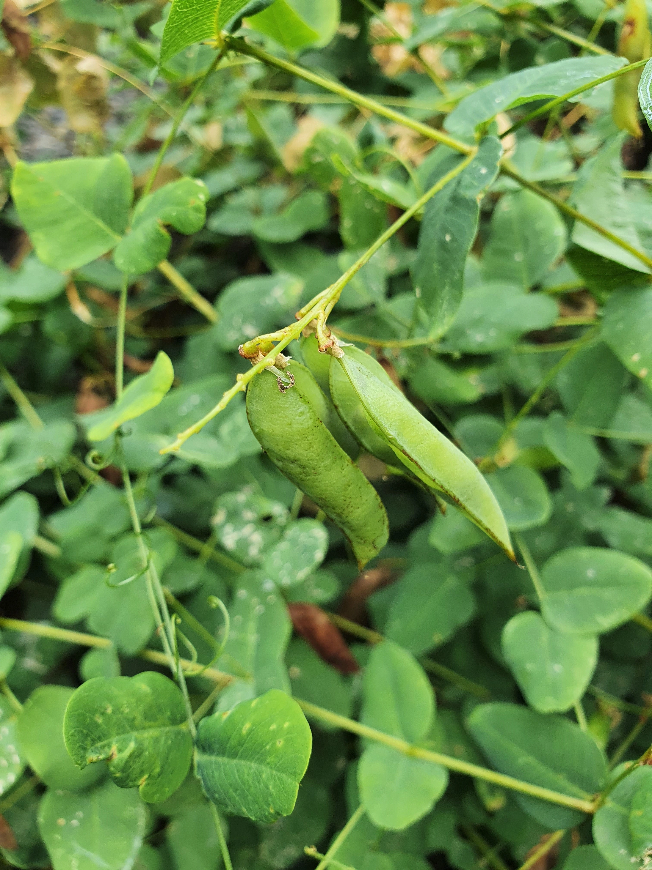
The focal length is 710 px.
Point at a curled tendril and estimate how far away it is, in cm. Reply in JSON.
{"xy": [226, 630], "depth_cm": 10.4}
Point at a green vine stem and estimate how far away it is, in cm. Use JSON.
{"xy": [315, 307], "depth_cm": 7.7}
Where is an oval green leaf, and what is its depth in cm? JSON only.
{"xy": [255, 757], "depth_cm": 8.5}
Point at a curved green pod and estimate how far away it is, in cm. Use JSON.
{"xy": [427, 451], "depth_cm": 7.7}
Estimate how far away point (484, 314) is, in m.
0.127
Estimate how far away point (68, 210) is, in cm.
11.7
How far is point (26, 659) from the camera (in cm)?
13.6
